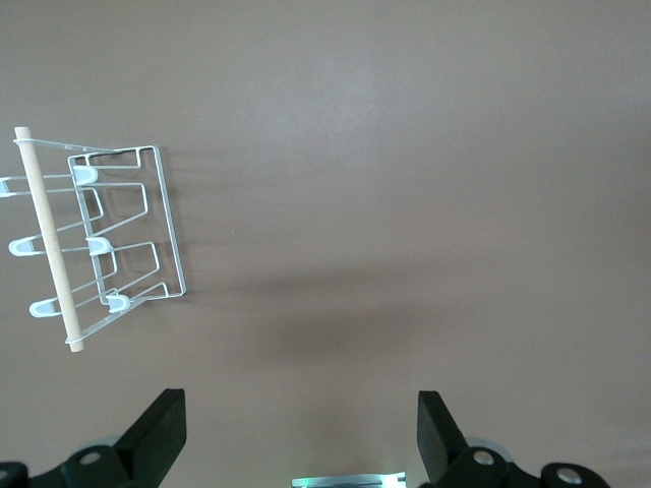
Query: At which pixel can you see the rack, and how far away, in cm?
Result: x=101, y=244, 44.1 centimetres
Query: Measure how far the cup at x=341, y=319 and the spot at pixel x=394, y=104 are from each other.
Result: can't see any cup
